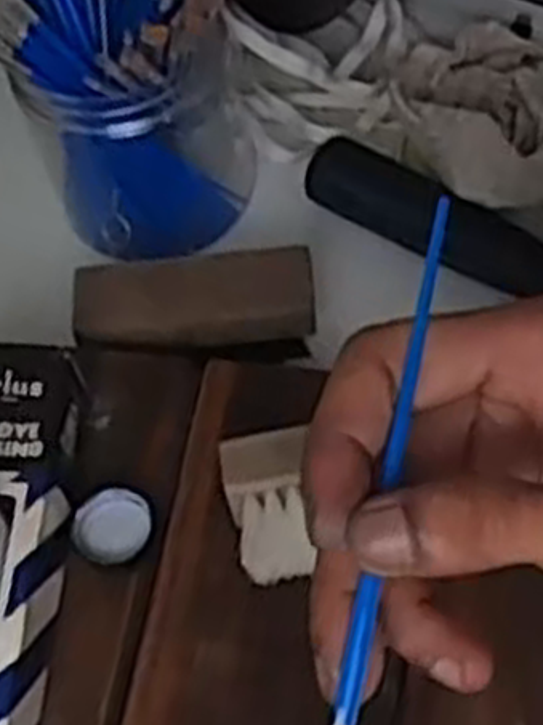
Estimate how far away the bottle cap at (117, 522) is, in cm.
45.0
